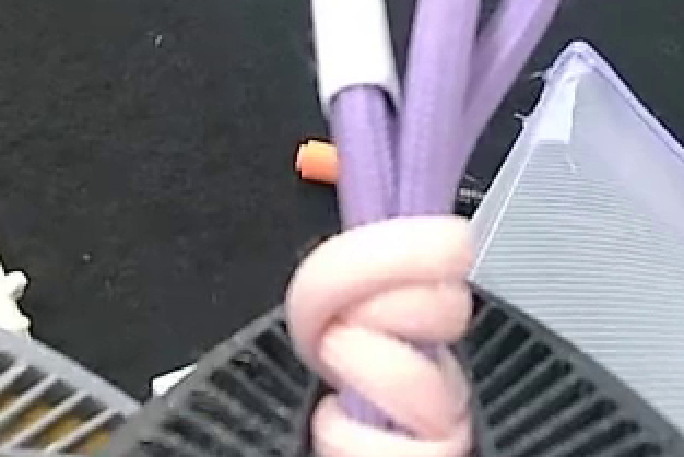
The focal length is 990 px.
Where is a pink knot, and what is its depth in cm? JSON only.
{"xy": [379, 348], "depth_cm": 10.4}
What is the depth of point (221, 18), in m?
0.344
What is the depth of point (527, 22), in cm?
12.5
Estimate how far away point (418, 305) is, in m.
0.104
